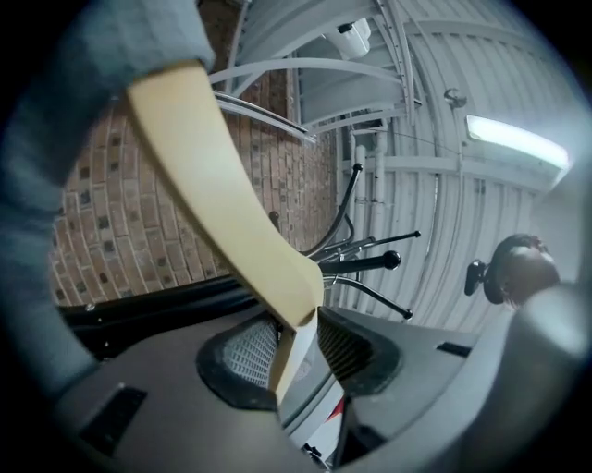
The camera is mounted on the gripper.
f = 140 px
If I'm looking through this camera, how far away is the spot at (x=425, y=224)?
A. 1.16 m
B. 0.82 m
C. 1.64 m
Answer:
A
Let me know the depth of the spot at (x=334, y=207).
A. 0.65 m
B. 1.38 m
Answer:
B
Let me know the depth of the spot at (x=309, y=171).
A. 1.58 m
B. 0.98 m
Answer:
B
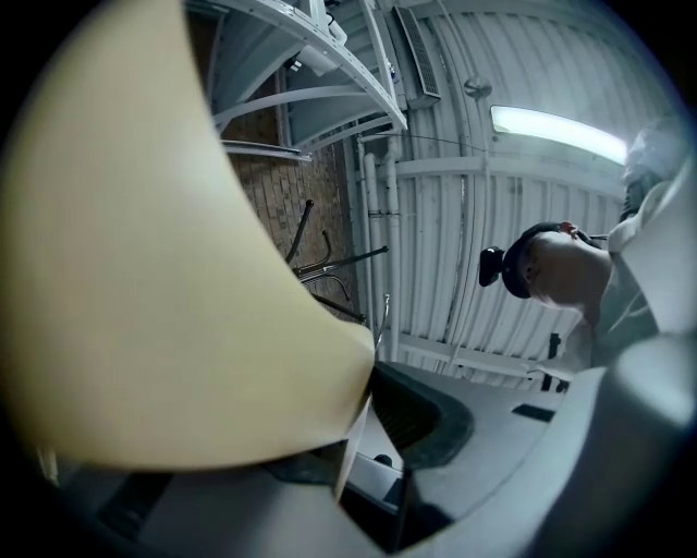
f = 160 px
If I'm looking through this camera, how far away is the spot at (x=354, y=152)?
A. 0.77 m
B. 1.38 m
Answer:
B
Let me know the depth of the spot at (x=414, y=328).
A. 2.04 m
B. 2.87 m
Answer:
A
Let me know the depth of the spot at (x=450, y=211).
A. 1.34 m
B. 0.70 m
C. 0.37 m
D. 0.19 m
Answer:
A
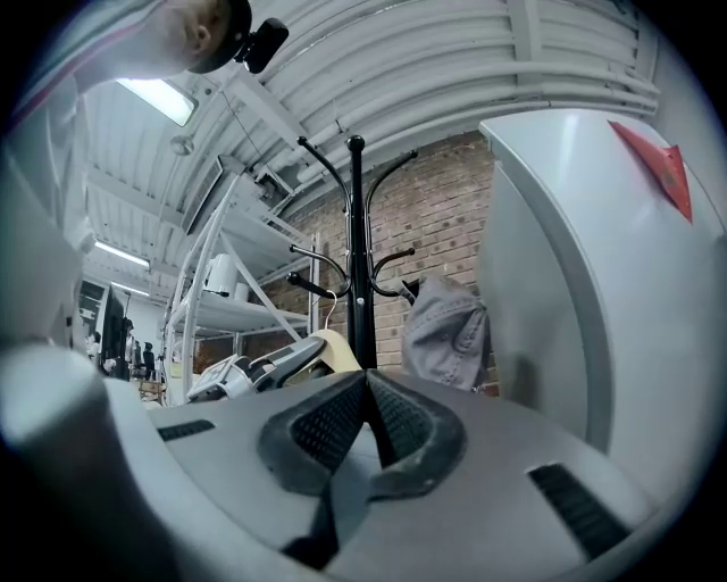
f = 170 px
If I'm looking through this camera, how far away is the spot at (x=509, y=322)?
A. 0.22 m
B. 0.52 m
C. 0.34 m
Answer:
C
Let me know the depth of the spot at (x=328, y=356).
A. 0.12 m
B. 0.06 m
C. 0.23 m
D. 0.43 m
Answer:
C
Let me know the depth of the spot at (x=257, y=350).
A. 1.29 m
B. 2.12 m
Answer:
A
